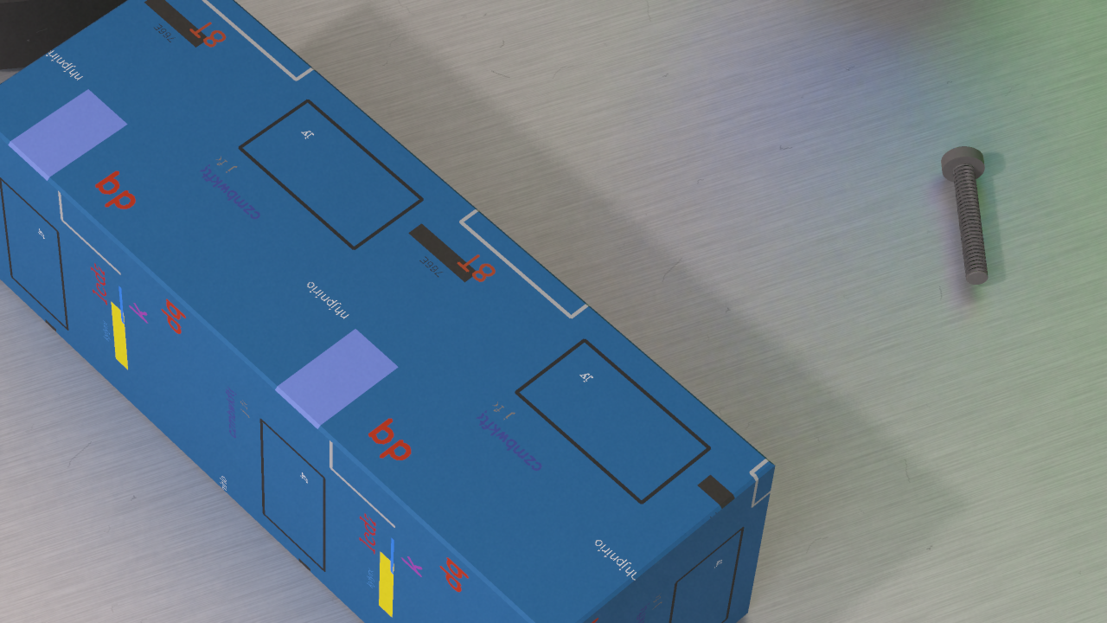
From the lens, the spot at <54, 249> is about eighty-eight centimetres away.
A straight line from the spot at <89, 247> to the bolt near <964, 177> would be twenty-four centimetres long.
The distance between the lens and the spot at <312, 105> is eighty-eight centimetres.
The bolt near <964, 177> has a depth from the camera of ninety-five centimetres.
The direct distance between the spot at <884, 536> and the spot at <222, 142> works out to nineteen centimetres.
Looking through the camera, the spot at <455, 329> is about eighty-four centimetres away.
The distance separating the spot at <54, 249> and the spot at <455, 329> is roughly eleven centimetres.
The spot at <862, 536> sits eighty-nine centimetres from the camera.
